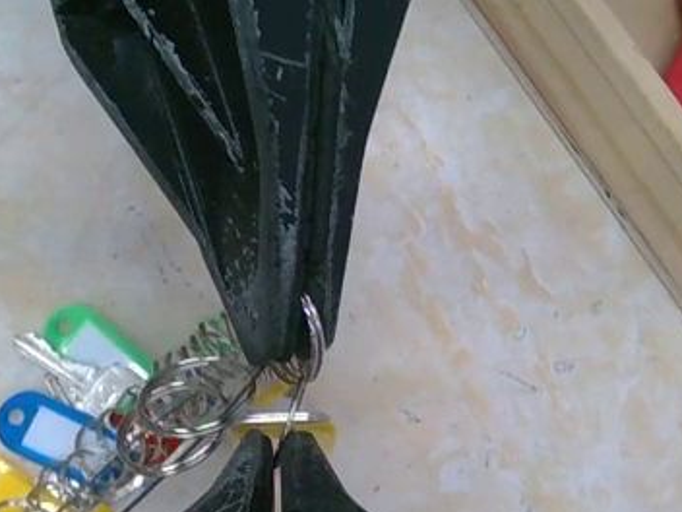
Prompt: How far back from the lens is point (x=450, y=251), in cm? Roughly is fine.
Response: I'd estimate 35 cm.

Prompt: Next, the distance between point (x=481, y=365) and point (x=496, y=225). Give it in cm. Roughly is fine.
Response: Approximately 7 cm.

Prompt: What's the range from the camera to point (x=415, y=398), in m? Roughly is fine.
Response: About 0.31 m.

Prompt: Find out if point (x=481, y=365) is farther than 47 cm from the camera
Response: no

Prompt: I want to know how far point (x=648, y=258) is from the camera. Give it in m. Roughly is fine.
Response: 0.38 m from the camera.

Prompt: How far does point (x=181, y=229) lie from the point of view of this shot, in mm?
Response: Depth: 303 mm.

